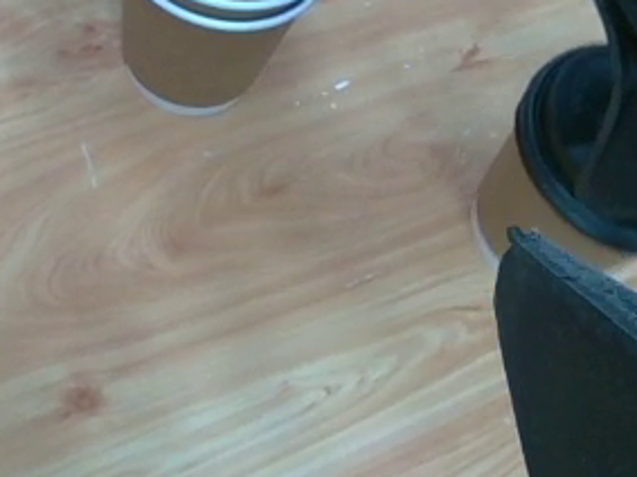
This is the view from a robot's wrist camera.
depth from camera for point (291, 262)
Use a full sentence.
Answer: The distance between the lens and point (291, 262) is 0.433 m.
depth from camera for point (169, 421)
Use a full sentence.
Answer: The image puts point (169, 421) at a depth of 0.391 m.
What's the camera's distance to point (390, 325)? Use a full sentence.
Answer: From the viewpoint of this photo, point (390, 325) is 0.434 m away.
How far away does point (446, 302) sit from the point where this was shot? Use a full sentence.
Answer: Point (446, 302) sits 0.447 m from the camera.
